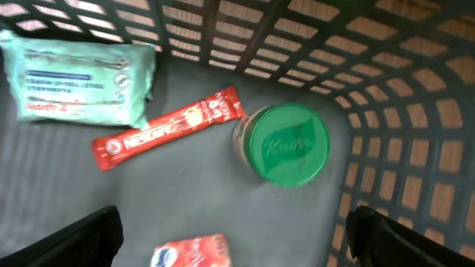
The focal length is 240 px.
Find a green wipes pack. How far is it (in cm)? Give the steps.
Pixel: (82, 81)
Edges: (70, 120), (78, 42)
Apparent size = sqrt((78 - 70)^2 + (120 - 42)^2) = 78 px
Physical size: about 6.8 cm
Depth = focal length * physical size / apparent size = 240 * 6.8 / 78 = 20.9 cm
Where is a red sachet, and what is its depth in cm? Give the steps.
Pixel: (218, 108)
Edges: (95, 156), (239, 100)
Apparent size = sqrt((239 - 95)^2 + (156 - 100)^2) = 155 px
Physical size: about 15.1 cm
Depth = focal length * physical size / apparent size = 240 * 15.1 / 155 = 23.4 cm
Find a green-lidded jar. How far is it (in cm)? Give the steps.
Pixel: (280, 137)
Edges: (274, 106), (290, 186)
Apparent size = sqrt((290 - 274)^2 + (186 - 106)^2) = 82 px
Physical size: about 6.1 cm
Depth = focal length * physical size / apparent size = 240 * 6.1 / 82 = 17.9 cm
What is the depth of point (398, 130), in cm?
20.2
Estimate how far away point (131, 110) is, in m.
0.22
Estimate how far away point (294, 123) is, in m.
0.18
